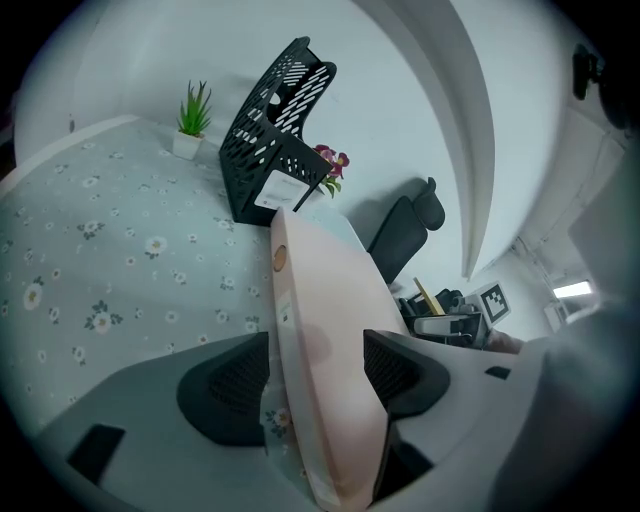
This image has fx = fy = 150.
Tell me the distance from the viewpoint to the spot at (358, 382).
Roughly 11 cm.
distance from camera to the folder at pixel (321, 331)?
Roughly 12 cm.
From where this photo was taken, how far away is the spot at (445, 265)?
Roughly 167 cm.
